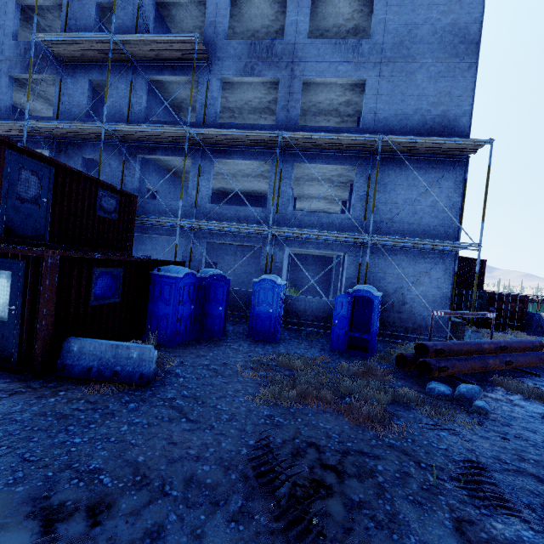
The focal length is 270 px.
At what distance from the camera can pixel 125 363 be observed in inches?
228

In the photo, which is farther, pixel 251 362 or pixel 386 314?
pixel 386 314

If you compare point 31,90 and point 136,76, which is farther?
point 31,90

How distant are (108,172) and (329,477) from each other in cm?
1600

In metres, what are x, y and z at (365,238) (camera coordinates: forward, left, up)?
(11.22, -3.87, 1.38)

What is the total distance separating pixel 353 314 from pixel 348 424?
18.9ft

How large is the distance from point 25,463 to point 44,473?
1.13ft

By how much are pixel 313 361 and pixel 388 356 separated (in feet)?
10.5

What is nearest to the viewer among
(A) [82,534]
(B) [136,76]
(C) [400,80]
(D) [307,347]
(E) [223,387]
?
(A) [82,534]

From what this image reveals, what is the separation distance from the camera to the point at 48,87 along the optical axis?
1658 centimetres

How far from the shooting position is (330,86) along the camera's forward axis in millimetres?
13844

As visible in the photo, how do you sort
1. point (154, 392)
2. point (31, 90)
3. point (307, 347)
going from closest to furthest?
point (154, 392) < point (307, 347) < point (31, 90)

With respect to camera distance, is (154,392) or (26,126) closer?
(154,392)

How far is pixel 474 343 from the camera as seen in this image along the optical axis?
28.4 ft

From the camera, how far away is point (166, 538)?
2.74 metres

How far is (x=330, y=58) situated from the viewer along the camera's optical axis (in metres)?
12.6

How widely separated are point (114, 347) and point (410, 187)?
499 inches

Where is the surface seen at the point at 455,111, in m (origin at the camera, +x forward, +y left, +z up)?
(11.92, -8.03, 7.02)

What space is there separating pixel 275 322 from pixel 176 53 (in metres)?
13.4

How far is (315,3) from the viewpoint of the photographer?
1375 centimetres

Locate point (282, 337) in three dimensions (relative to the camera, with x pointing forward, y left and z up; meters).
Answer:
(10.81, -0.42, -2.62)

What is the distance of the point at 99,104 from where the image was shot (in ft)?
54.3

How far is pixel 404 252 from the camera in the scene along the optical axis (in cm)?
1221
